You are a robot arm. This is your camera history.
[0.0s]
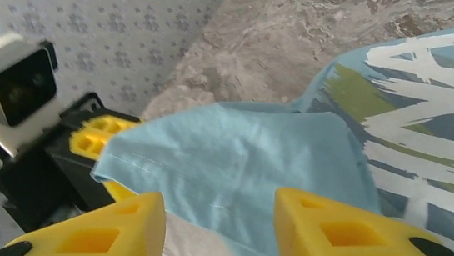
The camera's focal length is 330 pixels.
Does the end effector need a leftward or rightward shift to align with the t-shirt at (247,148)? Right
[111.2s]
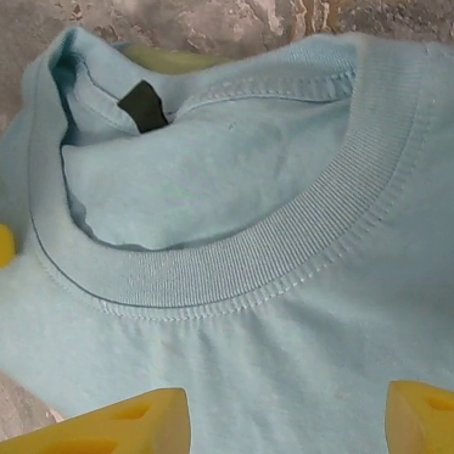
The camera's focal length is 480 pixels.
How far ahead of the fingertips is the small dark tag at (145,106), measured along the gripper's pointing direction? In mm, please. 95 mm
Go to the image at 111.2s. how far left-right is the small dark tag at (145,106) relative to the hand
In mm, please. Left by 47 mm
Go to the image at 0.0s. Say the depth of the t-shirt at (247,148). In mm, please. 194 mm
